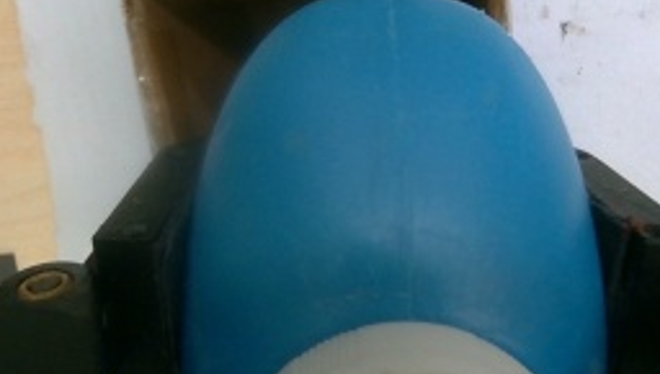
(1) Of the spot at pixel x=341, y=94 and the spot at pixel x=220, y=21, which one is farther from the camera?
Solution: spot at pixel x=220, y=21
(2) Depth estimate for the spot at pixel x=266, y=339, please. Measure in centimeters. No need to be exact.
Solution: 7
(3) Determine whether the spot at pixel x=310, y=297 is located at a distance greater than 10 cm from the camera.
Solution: no
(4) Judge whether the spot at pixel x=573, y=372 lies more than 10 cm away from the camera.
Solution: no
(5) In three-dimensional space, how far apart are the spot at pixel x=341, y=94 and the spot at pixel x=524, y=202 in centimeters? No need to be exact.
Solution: 3
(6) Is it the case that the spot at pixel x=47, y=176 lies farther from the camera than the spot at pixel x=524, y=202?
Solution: yes
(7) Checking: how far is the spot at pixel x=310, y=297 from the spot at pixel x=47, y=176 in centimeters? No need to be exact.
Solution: 34
